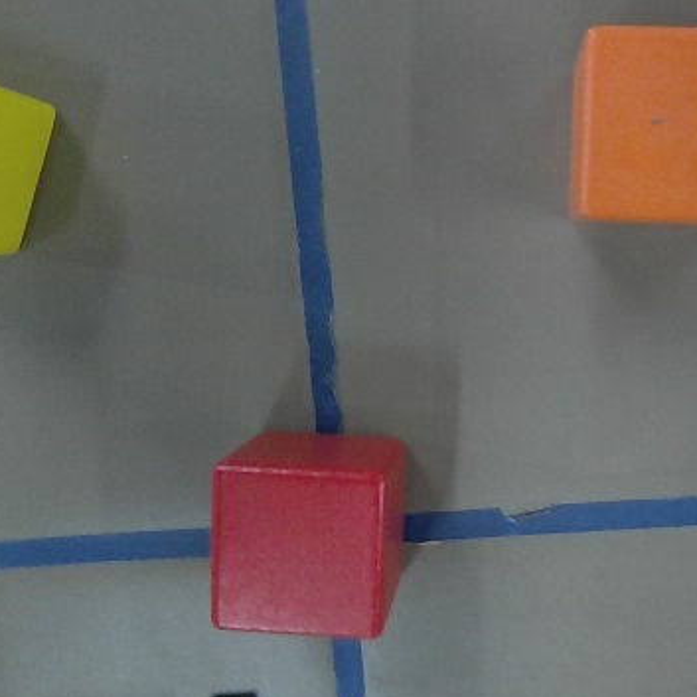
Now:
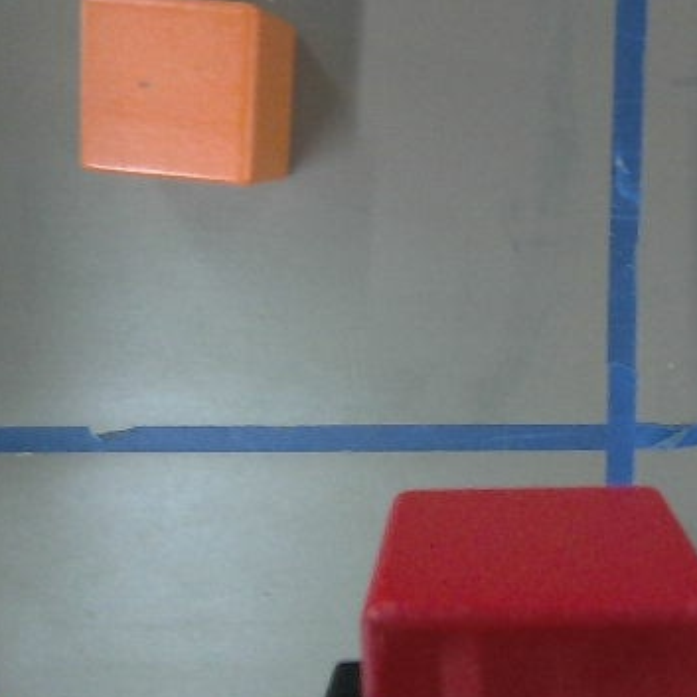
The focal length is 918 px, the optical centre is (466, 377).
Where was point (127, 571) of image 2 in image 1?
[538, 670]
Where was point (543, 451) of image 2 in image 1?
out of view
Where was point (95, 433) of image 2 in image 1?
[509, 514]
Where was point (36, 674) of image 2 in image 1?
out of view
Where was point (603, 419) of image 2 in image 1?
out of view
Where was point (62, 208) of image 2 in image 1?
[482, 274]
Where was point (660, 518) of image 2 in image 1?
out of view
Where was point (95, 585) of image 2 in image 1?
[502, 688]
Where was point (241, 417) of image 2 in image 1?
[672, 488]
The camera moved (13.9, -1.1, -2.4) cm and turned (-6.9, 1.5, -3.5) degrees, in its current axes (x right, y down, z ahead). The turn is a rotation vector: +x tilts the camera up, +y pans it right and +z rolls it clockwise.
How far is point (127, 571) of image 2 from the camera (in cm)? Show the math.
In image 1: (538, 670)
Lens distortion: small
With the camera's turn undone = (538, 670) rotated by (6.9, -1.5, 3.5) degrees = (498, 555)
Shift in x = 498 - 127 = 371 px
Pixels from centre = 498 - 466 = 32 px
Depth = (focal length × move right - pixels from centre × move ahead) / shift = (918 × 13.9 - 32 × (-2.4)) / 371 = (12760.2 - (-76.8)) / 371 = 12837 / 371 = 34.6 cm
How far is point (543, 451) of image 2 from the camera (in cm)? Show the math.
In image 1: out of view, so can't triangulate
Depth by eye ≈ 33.0 cm
